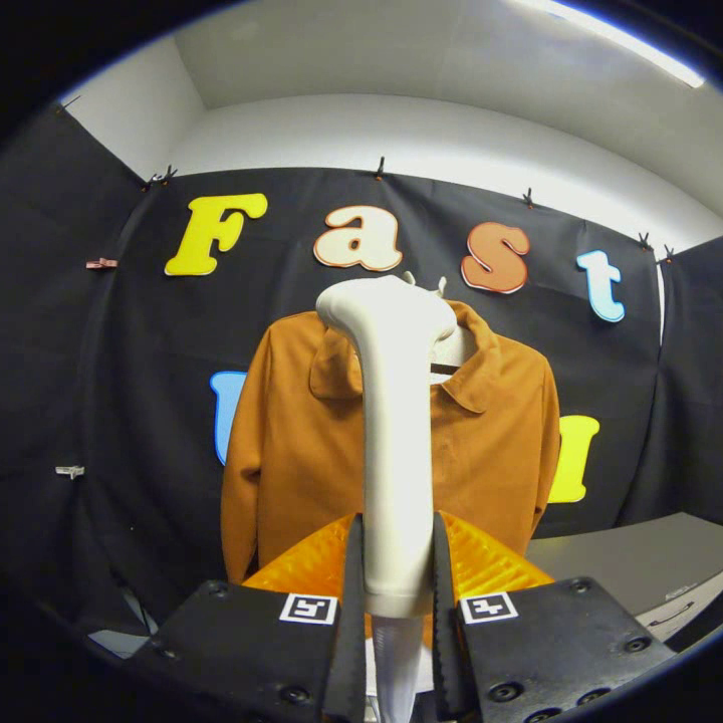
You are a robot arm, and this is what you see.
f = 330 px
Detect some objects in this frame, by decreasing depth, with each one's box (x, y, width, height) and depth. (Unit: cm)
- blue letter: [576, 250, 49, 72], 92.2 cm
- yellow letter: [548, 415, 52, 88], 88.4 cm
- orange letter: [461, 222, 69, 72], 87.9 cm
- yellow letter: [314, 206, 89, 65], 83.2 cm
- yellow letter: [165, 194, 102, 82], 75.7 cm
- blue letter: [210, 372, 37, 92], 72.6 cm
- brown jacket: [221, 300, 339, 283], 36.7 cm

